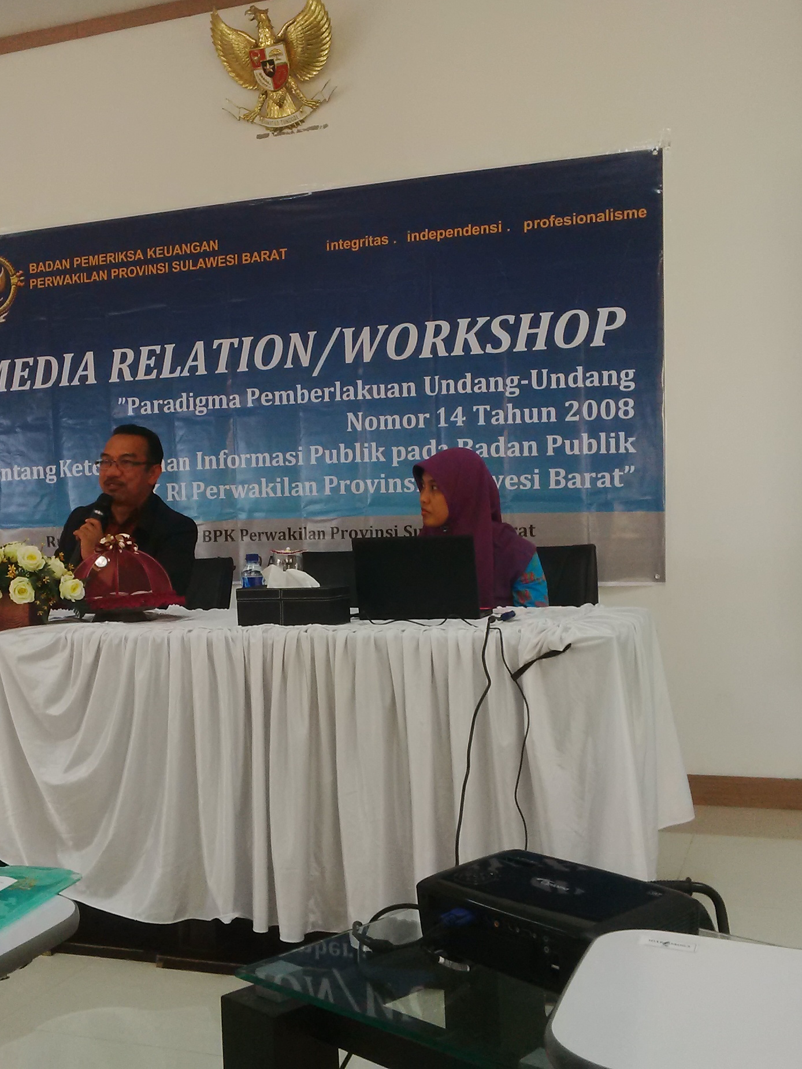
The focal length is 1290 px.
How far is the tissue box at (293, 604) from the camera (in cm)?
308.1
